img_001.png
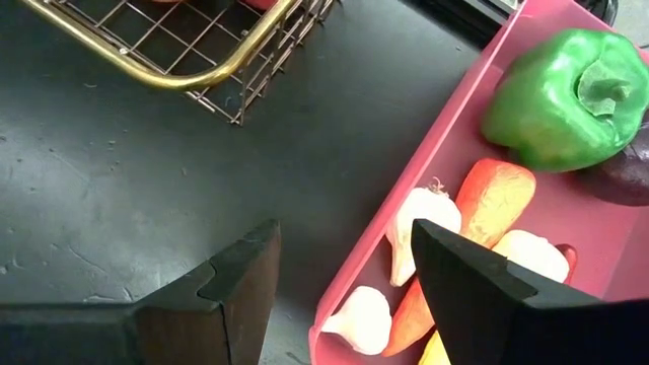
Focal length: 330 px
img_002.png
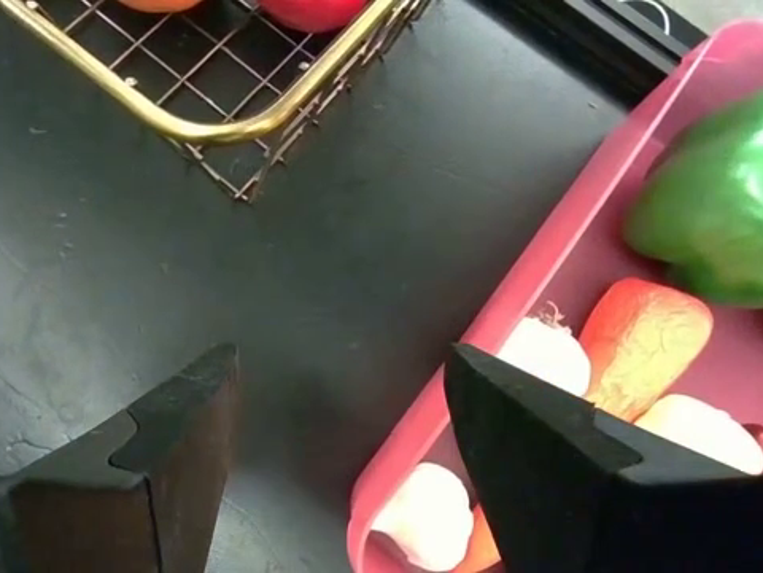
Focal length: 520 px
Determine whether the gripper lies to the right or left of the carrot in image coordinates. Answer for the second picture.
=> left
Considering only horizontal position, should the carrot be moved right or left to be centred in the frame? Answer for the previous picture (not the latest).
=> left
